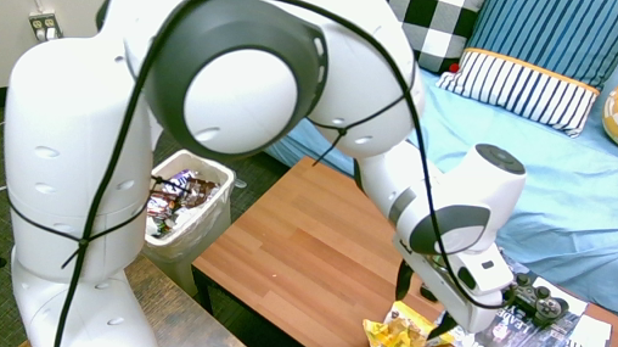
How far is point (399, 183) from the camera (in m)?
0.600
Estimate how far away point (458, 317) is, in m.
0.690
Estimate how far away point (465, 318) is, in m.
0.677
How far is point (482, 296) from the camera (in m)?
0.643
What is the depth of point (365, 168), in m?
0.639
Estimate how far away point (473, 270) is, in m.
0.637
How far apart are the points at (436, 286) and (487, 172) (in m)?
0.228
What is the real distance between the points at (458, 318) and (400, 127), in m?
0.401
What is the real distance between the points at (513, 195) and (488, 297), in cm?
15.2
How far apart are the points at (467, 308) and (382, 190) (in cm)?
22.1
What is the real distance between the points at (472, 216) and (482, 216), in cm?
1.7
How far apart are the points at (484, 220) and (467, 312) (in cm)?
16.8
